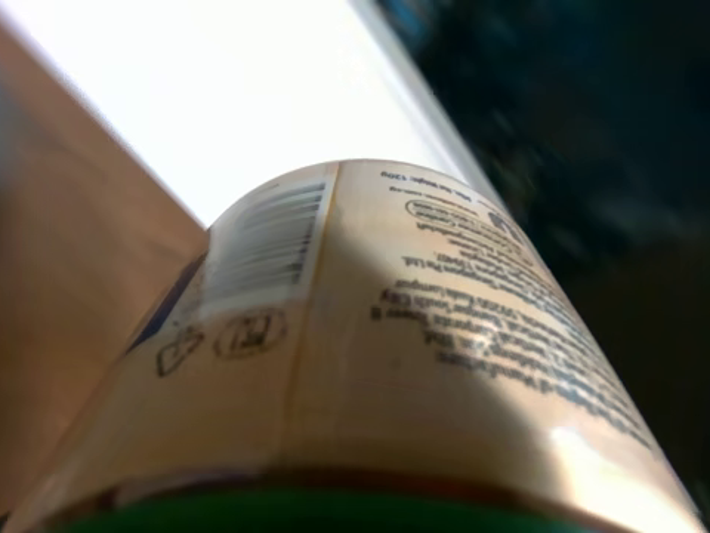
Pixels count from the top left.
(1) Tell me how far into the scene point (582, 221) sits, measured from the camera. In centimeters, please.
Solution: 261.9 cm
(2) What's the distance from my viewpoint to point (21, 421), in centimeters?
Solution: 43.1 cm
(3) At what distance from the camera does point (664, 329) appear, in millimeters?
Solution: 2374 mm
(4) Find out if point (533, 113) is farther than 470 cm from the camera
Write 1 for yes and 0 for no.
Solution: 0
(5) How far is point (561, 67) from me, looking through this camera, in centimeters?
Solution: 240.5 cm
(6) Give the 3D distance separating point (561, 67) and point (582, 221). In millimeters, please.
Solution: 803 mm
